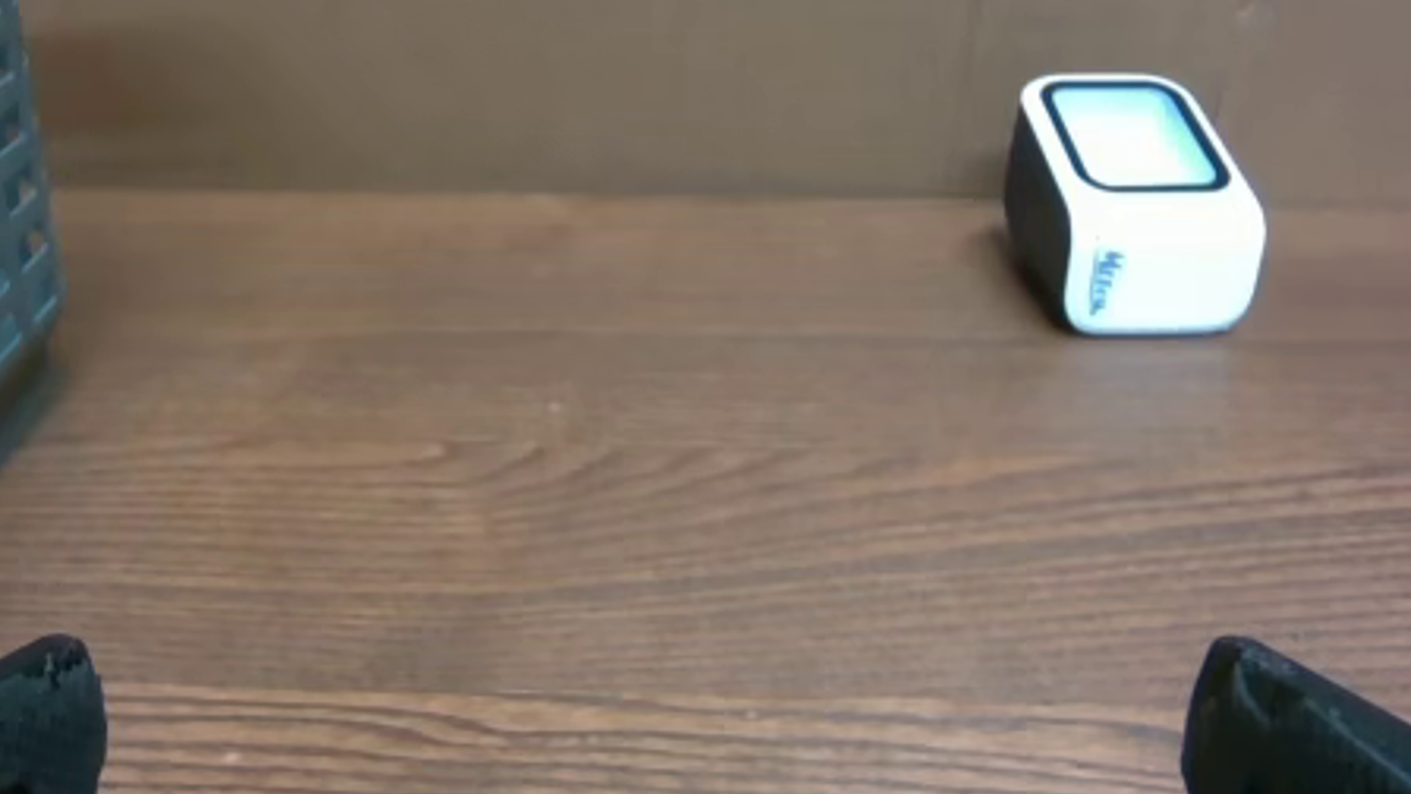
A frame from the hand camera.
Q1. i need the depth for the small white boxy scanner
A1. 45.2 centimeters or so.

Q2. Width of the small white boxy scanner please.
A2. Somewhere near 11.4 centimeters.

